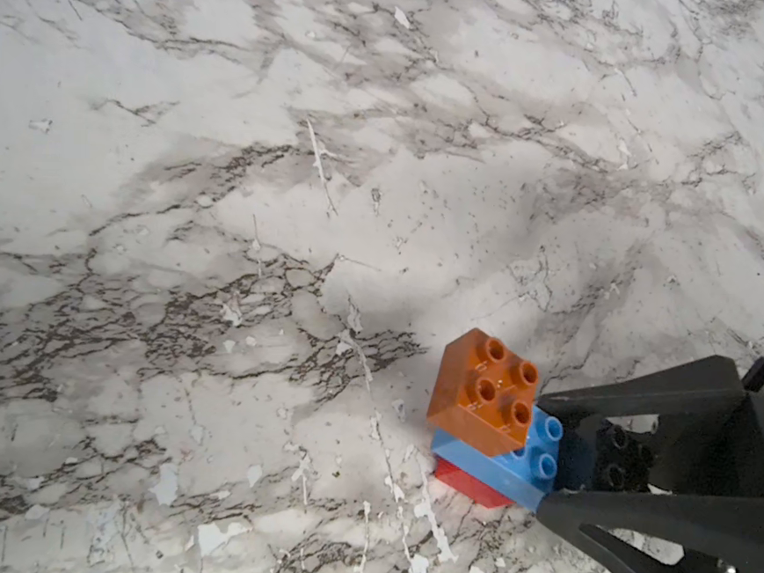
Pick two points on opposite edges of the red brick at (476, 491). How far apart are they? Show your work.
Physical span ≈ 3.5 cm
Endpoints: (436, 467), (502, 507)
Span in the image = sqrt((502 - 436)^2 + (507 - 467)^2) = 77 px
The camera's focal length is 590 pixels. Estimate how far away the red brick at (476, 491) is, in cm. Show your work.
Distance from the camera = focal length * physical span / span in the image = 590 * 3.5 / 77 = 26.8 cm
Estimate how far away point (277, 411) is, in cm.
23.4
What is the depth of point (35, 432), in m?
0.192
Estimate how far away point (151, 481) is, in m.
0.204
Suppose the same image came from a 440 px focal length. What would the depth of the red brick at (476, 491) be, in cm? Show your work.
Distance from the camera = focal length * physical span / span in the image = 440 * 3.5 / 77 = 20.0 cm
